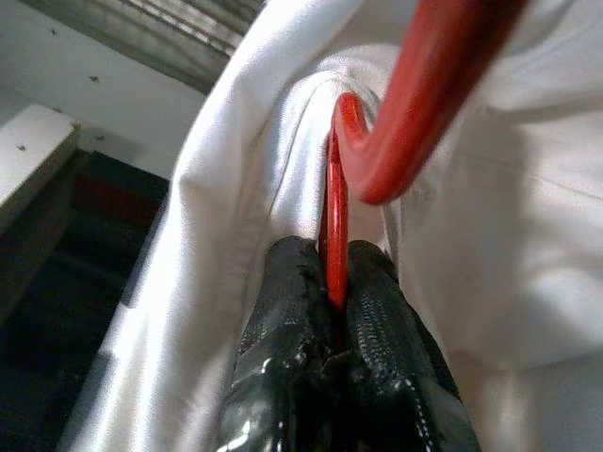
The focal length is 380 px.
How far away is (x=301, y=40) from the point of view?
10.0 cm

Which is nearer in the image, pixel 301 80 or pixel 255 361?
pixel 255 361

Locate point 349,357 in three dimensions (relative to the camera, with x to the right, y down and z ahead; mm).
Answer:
(8, 22, 61)

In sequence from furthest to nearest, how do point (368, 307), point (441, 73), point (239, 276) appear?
point (239, 276)
point (368, 307)
point (441, 73)

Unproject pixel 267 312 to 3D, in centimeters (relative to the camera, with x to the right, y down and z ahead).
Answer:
(-0.6, 1.6, 6.6)

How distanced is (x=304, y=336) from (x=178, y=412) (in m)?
0.035

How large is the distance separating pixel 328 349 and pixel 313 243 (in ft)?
0.103

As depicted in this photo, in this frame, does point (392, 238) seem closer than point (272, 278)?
No

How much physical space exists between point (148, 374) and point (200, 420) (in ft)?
0.045

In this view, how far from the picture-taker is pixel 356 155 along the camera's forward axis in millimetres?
60

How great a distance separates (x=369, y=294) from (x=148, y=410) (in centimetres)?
4.7

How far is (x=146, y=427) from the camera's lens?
0.071 meters

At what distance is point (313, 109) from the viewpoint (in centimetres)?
9.9

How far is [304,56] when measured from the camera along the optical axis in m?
0.102

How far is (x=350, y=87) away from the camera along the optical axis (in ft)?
0.324

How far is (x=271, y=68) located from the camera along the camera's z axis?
99 mm

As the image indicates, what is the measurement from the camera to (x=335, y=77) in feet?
0.326

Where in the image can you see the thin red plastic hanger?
[415, 103]
